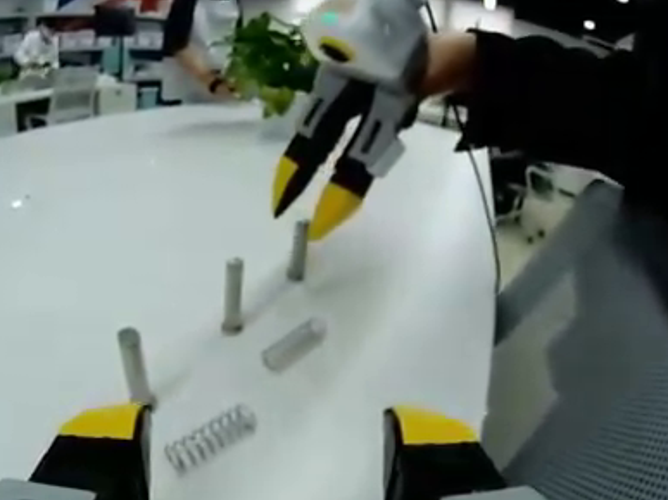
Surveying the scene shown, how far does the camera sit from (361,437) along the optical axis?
19.7 centimetres

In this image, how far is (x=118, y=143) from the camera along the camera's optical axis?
695 mm

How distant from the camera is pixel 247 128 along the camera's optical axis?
0.982m

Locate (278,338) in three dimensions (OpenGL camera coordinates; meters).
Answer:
(-0.039, -0.065, -0.261)

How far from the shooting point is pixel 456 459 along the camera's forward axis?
0.254ft

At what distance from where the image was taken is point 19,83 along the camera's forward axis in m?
1.847

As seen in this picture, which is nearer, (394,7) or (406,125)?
(394,7)

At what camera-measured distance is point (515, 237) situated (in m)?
2.875

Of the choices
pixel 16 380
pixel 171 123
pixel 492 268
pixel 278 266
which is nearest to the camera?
pixel 16 380

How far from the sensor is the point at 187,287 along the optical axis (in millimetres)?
293

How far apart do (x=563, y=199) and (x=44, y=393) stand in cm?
477.8

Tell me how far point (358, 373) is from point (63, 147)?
2.638 ft

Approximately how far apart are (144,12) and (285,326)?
5.108 metres

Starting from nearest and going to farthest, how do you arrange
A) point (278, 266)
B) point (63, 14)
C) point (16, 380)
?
1. point (16, 380)
2. point (278, 266)
3. point (63, 14)

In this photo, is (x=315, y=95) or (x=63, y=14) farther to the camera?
(x=63, y=14)

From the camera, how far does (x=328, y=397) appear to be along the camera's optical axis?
0.221 meters

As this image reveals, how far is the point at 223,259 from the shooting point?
0.345 meters

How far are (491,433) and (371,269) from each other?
8.01 inches

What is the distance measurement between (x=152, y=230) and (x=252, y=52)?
0.602m

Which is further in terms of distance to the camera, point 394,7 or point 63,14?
point 63,14

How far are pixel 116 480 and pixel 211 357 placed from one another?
0.578 ft

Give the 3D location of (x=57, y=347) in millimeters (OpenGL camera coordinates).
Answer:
(-189, -72, -195)

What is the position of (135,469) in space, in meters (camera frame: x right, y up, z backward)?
(-0.047, -0.056, -0.069)
